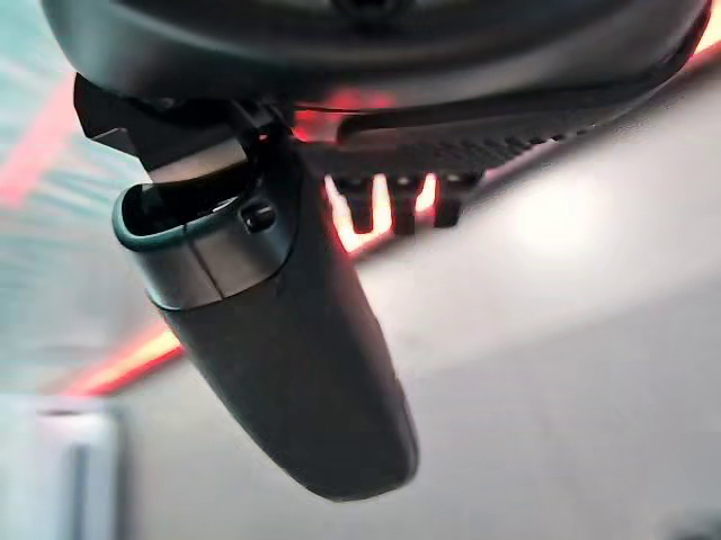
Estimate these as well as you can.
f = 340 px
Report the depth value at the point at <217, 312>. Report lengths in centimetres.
The depth of the point at <217, 312> is 6.0 cm.
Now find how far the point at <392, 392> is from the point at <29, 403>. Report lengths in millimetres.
distance from the point at <29, 403> to the point at <392, 392> is roughly 1441 mm
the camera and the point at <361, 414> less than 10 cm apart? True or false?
true
